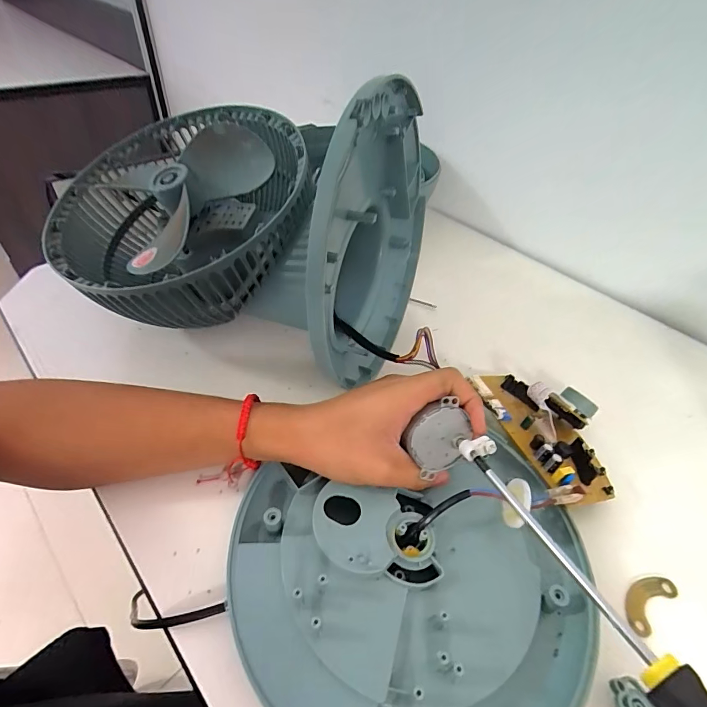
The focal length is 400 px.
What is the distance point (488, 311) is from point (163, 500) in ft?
1.321

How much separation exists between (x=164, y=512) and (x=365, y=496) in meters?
0.155

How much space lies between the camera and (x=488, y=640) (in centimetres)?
24.6

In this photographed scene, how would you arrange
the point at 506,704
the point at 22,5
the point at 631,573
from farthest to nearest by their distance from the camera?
the point at 22,5 > the point at 631,573 > the point at 506,704

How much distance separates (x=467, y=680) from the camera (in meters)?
0.229

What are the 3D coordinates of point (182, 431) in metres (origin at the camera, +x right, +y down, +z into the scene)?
(-0.122, 0.055, 0.285)

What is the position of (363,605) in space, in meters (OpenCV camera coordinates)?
(0.006, 0.156, 0.247)

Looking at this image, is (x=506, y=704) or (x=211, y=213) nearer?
(x=506, y=704)

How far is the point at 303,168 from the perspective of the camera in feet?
1.208

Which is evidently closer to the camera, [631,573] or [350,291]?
[631,573]

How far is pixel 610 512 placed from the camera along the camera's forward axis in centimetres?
32.6

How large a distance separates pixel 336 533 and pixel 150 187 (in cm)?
33.8

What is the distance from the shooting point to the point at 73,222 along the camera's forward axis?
0.395m

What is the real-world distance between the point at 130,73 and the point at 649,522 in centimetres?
149.2

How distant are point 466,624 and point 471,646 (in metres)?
0.012

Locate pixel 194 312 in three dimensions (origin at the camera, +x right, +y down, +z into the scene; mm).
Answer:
(-142, -36, 357)

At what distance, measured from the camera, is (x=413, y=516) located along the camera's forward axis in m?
0.284

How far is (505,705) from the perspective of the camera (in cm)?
23.4

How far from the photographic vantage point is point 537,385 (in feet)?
1.124

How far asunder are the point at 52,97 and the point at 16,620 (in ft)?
3.787

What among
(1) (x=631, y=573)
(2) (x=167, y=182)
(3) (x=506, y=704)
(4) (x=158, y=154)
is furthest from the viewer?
(4) (x=158, y=154)

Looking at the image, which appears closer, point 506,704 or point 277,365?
point 506,704

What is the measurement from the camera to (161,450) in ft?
0.938
